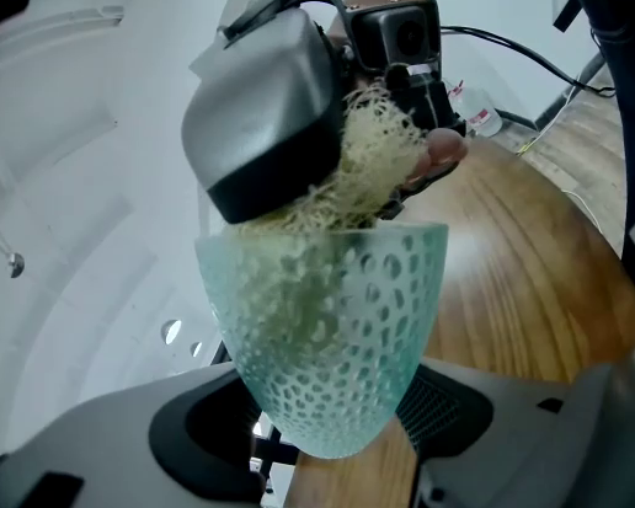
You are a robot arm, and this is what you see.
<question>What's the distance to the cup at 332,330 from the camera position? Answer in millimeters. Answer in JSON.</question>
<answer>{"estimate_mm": 40}</answer>
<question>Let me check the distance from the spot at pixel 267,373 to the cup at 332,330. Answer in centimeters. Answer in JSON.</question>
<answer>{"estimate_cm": 2.8}</answer>
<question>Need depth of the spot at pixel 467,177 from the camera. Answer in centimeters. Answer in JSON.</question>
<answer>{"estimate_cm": 31.3}</answer>
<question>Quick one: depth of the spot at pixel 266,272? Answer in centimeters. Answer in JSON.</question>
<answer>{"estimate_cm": 3.9}</answer>
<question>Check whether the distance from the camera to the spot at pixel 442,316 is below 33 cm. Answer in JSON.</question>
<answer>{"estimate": true}</answer>
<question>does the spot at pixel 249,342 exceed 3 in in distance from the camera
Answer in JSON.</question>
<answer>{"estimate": false}</answer>
